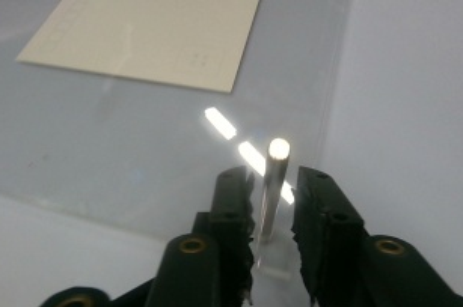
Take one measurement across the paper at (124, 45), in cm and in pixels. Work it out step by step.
Real size: about 13.9 cm
Edges: (27, 45), (243, 45)
Size in pixels = 243 - 27 = 216 px
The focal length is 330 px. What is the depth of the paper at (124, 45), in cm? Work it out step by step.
Distance from the camera = focal length * real size / size in pixels = 330 * 13.9 / 216 = 21.2 cm
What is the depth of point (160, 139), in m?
0.175
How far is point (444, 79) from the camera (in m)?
0.191
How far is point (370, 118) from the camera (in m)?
0.178
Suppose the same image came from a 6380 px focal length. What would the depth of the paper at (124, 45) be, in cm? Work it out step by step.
Distance from the camera = focal length * real size / size in pixels = 6380 * 13.9 / 216 = 410.6 cm
